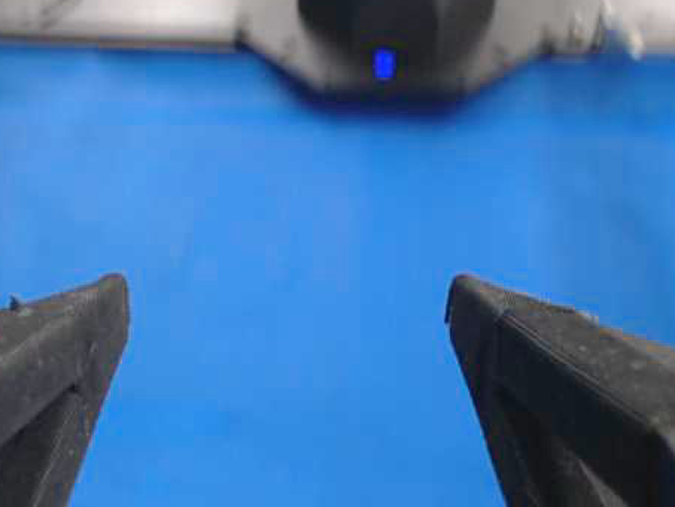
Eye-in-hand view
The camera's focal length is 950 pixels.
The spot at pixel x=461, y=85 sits 55 centimetres from the camera.
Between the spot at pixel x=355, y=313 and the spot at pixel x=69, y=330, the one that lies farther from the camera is the spot at pixel x=355, y=313.
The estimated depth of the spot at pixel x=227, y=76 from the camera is 58 centimetres.
